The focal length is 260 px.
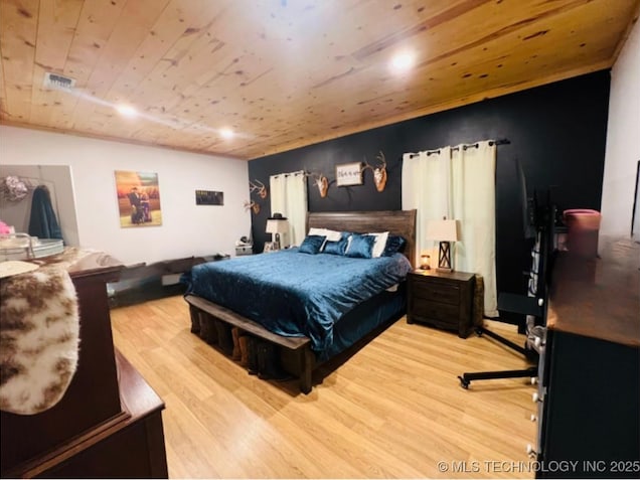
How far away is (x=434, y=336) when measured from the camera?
274cm

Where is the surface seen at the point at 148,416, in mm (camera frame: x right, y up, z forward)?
(-531, -546, 820)

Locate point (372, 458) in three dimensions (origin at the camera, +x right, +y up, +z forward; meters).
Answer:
(0.29, -1.19, 1.44)

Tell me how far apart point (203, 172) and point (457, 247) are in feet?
14.3

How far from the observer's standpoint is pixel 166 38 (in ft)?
5.57

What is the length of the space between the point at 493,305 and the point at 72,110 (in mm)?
4931

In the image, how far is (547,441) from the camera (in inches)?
25.0

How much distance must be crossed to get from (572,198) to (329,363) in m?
2.67

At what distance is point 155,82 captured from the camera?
2259 millimetres

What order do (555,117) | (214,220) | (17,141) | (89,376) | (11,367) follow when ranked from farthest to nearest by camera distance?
1. (214,220)
2. (17,141)
3. (555,117)
4. (89,376)
5. (11,367)

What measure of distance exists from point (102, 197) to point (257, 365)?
347 centimetres

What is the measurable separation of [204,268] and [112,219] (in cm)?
218

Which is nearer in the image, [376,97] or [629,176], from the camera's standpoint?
[629,176]

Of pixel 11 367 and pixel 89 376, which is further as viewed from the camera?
pixel 89 376

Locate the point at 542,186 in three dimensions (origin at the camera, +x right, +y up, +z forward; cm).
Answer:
(217, 51, 256)

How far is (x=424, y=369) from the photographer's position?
86.3 inches

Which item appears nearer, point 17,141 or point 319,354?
point 319,354

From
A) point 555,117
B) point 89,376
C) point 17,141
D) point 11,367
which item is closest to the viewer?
point 11,367

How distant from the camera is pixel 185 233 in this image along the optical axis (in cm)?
471

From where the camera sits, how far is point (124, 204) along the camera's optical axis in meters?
4.00

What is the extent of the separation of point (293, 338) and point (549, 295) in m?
1.55

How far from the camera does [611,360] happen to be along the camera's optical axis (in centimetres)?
57

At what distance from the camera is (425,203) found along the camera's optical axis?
10.7 feet
